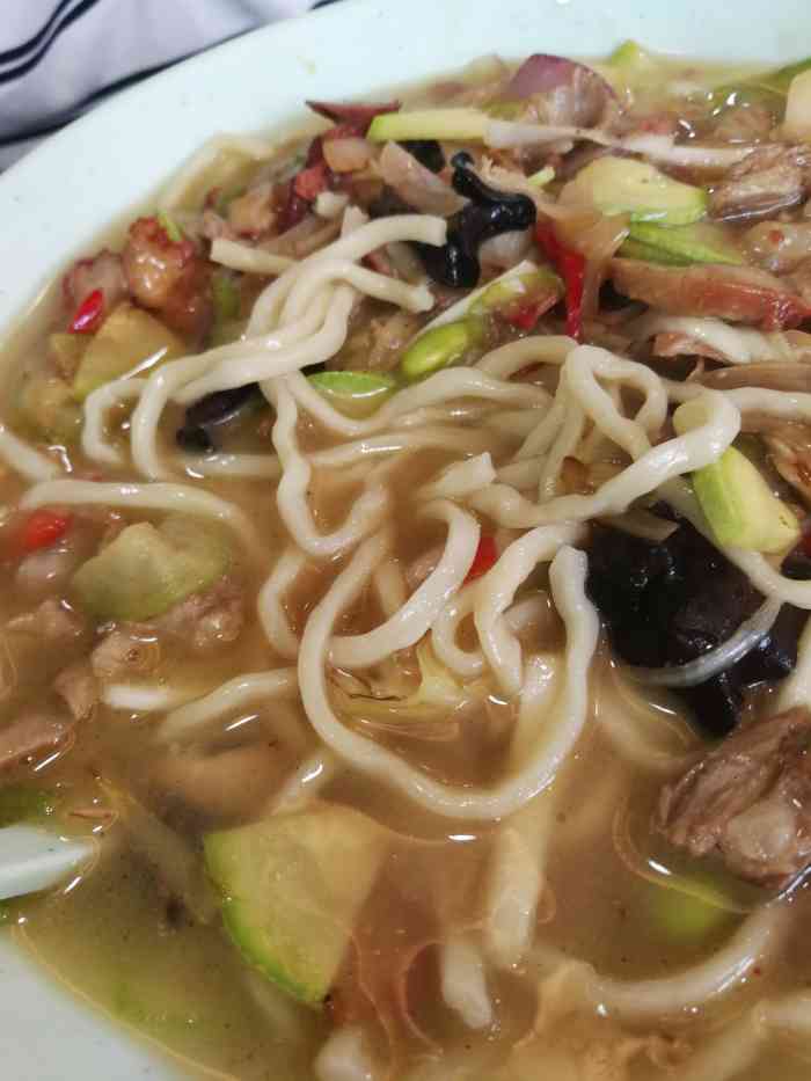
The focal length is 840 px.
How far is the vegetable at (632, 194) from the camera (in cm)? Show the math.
Endpoints: (570, 179), (705, 213)
Physical span: about 3.3 cm
Span in pixels = sqrt((705 - 570)^2 + (213 - 179)^2) = 139 px
Depth = focal length * physical span / span in pixels = 840 * 3.3 / 139 = 19.9 cm
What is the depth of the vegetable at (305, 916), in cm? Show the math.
Endpoints: (314, 803), (314, 1004)
Physical span: about 3.2 cm
Span in pixels = 1004 - 803 = 201 px
Depth = focal length * physical span / span in pixels = 840 * 3.2 / 201 = 13.4 cm
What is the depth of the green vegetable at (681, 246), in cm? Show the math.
Endpoints: (619, 251), (741, 252)
Physical span: about 2.8 cm
Span in pixels = sqrt((741 - 619)^2 + (252 - 251)^2) = 122 px
Depth = focal length * physical span / span in pixels = 840 * 2.8 / 122 = 19.3 cm
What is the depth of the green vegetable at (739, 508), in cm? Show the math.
Endpoints: (706, 465), (779, 556)
Physical span: about 2.1 cm
Span in pixels = sqrt((779 - 706)^2 + (556 - 465)^2) = 117 px
Depth = focal length * physical span / span in pixels = 840 * 2.1 / 117 = 15.1 cm
